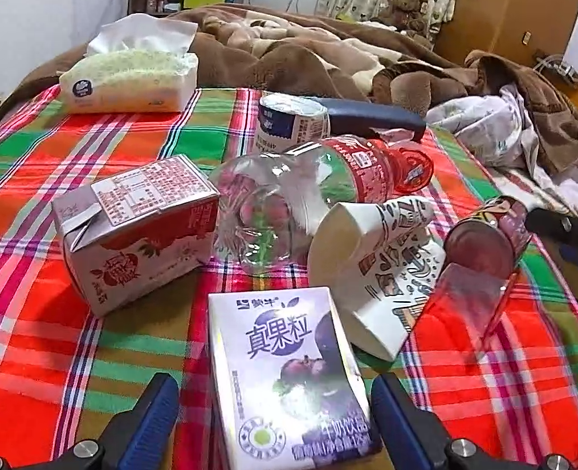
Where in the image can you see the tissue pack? (131, 80)
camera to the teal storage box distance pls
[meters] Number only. Not in the image.
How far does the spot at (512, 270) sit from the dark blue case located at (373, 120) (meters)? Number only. 0.220
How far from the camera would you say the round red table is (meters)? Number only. Not in view.
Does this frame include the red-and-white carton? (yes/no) Yes.
